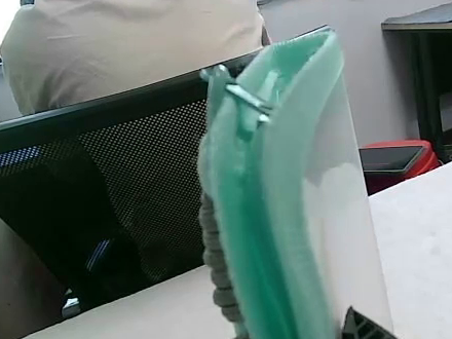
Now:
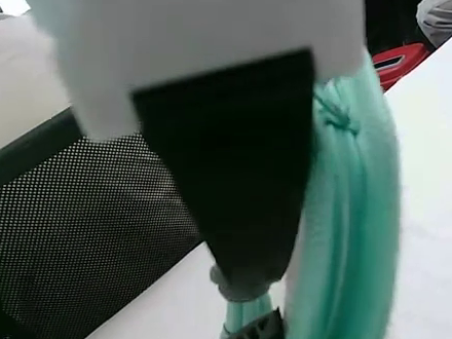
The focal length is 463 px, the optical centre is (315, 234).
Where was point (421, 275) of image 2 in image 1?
out of view
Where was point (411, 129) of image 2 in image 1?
out of view
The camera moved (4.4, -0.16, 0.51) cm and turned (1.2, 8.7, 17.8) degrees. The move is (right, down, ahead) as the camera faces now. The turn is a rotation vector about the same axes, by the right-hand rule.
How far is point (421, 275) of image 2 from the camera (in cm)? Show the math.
Same point in image 1: out of view, so can't triangulate
Estimated depth ≈ 31.8 cm
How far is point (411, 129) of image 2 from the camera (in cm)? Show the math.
Same point in image 1: out of view, so can't triangulate
Estimated depth ≈ 51.2 cm
